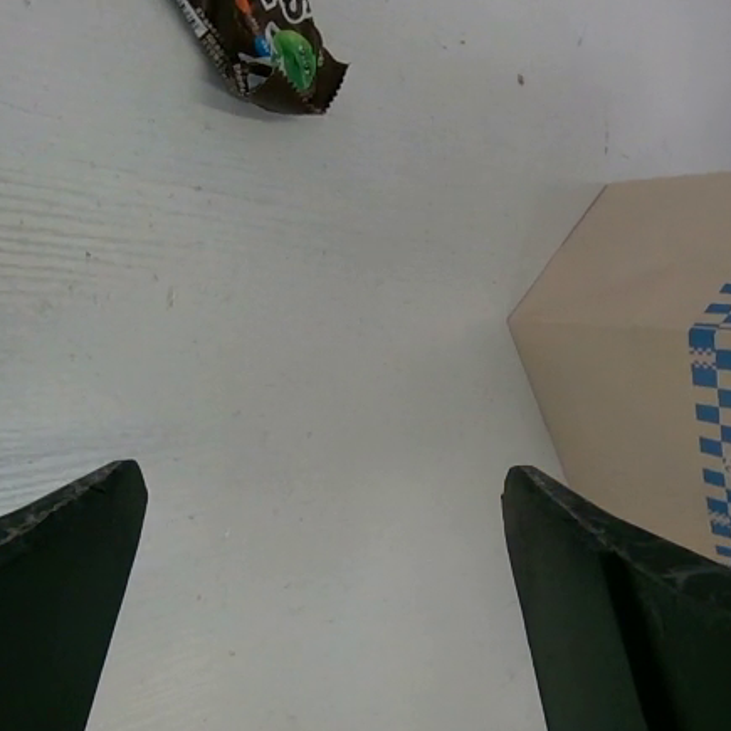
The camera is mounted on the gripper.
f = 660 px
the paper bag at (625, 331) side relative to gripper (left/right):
Right.
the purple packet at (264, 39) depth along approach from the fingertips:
16.3 cm.
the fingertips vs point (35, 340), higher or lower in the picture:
Lower.
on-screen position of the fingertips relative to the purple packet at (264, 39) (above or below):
Below.
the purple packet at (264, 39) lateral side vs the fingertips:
Left.
